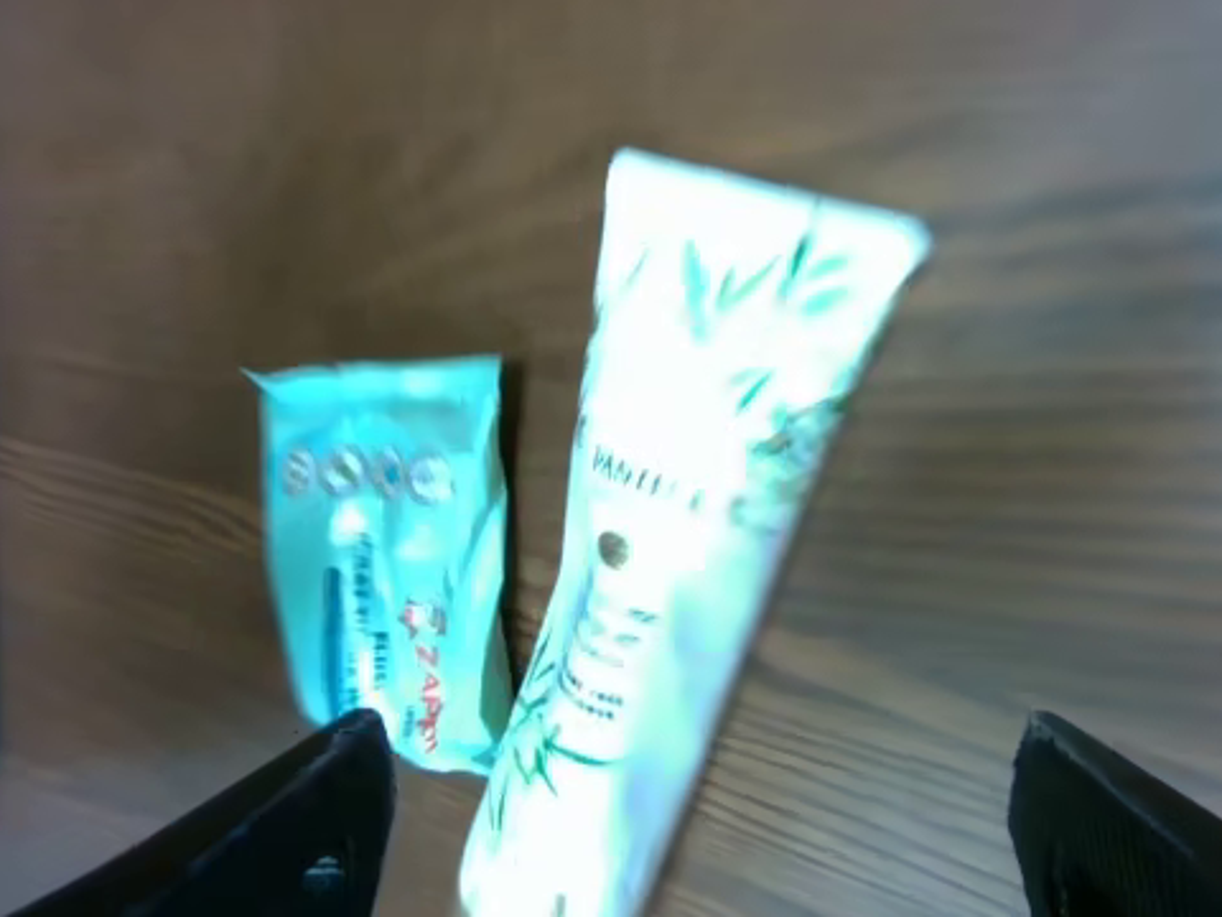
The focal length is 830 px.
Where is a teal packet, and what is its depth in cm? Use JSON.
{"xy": [385, 487], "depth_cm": 22.6}
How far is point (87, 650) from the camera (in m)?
0.362
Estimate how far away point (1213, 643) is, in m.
0.162
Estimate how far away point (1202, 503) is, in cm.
16.0
